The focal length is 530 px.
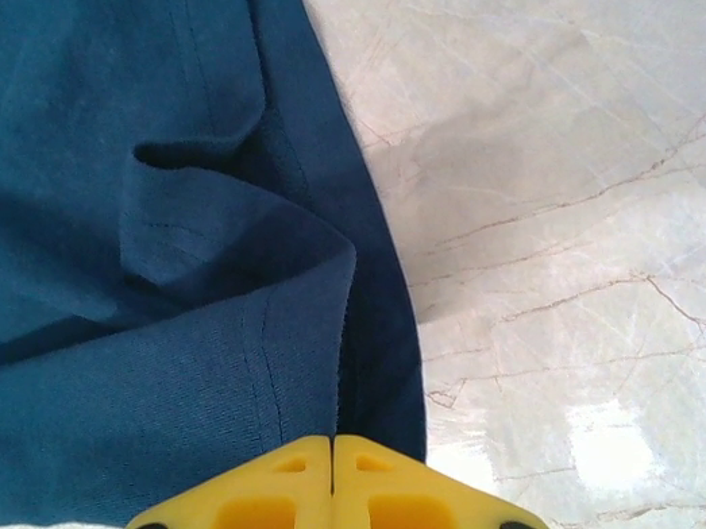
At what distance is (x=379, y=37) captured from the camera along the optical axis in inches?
5.80

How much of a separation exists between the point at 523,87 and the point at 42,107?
14.3cm

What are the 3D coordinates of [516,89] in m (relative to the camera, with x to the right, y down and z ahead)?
(0.043, -0.046, 0.143)

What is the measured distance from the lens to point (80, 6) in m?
0.154

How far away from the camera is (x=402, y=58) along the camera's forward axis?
0.147 meters

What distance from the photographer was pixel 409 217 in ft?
0.504

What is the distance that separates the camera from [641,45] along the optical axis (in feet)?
0.445

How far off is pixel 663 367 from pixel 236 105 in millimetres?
139

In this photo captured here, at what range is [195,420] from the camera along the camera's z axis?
137 mm

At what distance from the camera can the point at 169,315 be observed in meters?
0.165

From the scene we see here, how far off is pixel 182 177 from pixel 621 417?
140mm

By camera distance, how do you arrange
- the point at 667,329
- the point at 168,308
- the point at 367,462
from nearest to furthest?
the point at 367,462
the point at 667,329
the point at 168,308

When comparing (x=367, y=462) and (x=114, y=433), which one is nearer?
(x=367, y=462)

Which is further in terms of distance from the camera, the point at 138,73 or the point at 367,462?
the point at 138,73

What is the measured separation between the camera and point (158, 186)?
0.147 meters

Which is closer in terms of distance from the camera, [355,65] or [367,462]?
[367,462]

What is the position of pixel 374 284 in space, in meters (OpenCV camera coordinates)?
(0.006, 0.006, 0.156)

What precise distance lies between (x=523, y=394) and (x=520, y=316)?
2.3cm

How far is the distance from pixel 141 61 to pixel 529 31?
0.368 feet

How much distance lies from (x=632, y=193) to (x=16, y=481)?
20.6 centimetres

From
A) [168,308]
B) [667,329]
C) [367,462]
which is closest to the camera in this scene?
[367,462]

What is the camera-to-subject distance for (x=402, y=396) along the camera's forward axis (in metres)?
0.156

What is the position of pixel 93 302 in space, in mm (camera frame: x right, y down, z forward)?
(-82, 12, 162)
